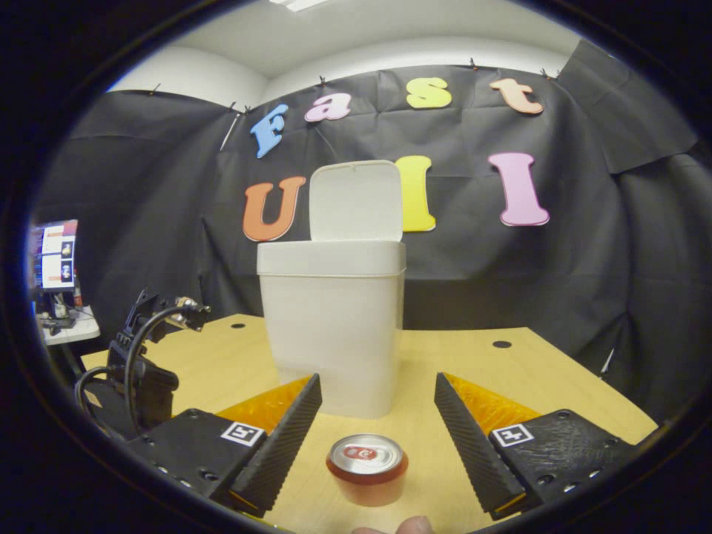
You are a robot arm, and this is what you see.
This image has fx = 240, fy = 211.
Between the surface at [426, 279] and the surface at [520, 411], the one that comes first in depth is the surface at [520, 411].
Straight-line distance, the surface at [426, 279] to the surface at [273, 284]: 52 centimetres.
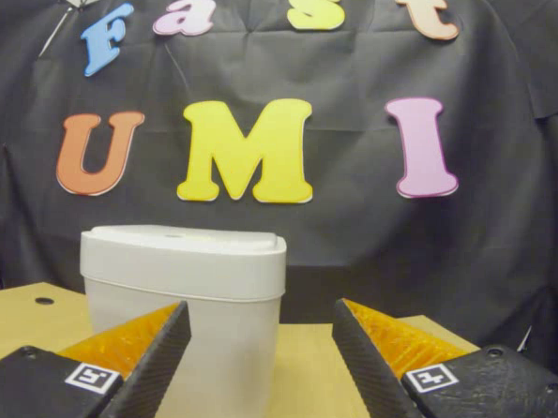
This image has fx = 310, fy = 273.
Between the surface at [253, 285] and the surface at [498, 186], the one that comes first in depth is the surface at [253, 285].
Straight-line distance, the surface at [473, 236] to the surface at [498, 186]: 17 centimetres.
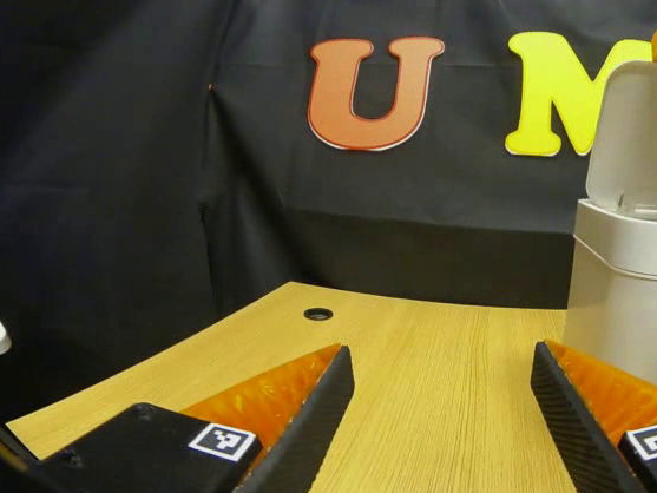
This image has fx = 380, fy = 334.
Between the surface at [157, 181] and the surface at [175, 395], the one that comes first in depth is the surface at [175, 395].
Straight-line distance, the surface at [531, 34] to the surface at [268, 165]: 60 centimetres.
